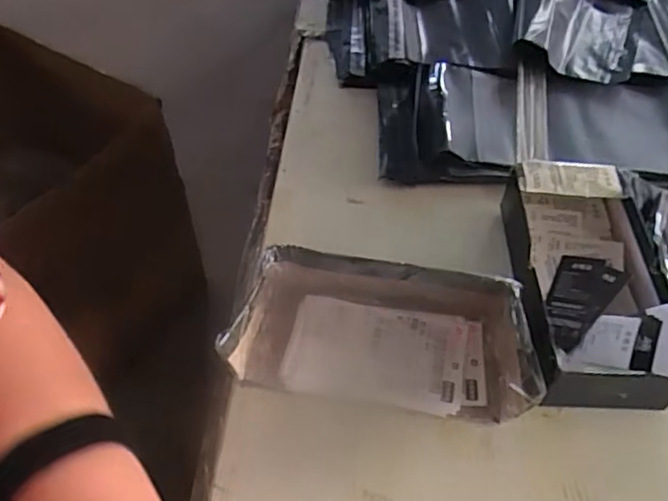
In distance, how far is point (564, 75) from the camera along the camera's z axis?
707 millimetres

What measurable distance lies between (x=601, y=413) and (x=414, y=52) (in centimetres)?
45.5

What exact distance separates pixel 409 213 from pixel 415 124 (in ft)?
0.320

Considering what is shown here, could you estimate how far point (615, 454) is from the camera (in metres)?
0.461

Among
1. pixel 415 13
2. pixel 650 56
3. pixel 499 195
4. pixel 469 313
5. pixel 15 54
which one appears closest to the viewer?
pixel 469 313

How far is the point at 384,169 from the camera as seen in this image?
0.650 metres

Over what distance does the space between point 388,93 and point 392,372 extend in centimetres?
35.7

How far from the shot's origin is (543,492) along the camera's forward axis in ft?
1.464

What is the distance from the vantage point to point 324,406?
0.490 meters

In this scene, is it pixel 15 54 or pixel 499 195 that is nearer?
pixel 499 195

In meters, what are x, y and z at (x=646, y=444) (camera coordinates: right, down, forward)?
(0.239, 0.148, 0.465)

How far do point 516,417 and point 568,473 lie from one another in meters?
0.052

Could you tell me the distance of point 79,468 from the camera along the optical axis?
0.928 ft

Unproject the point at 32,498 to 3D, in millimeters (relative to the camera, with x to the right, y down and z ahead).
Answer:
(-130, 107, 273)

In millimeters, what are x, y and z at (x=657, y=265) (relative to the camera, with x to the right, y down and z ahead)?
(274, 13, 510)

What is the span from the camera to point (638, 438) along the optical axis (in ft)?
1.532

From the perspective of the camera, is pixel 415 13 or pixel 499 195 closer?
pixel 499 195

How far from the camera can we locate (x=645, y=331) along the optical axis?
0.457 meters

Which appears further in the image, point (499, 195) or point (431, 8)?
point (431, 8)

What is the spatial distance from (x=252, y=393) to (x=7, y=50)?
1.192 meters

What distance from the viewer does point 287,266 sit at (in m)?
0.527

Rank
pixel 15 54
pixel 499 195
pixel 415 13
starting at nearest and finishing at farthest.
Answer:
pixel 499 195 < pixel 415 13 < pixel 15 54

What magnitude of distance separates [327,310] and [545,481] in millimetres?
216
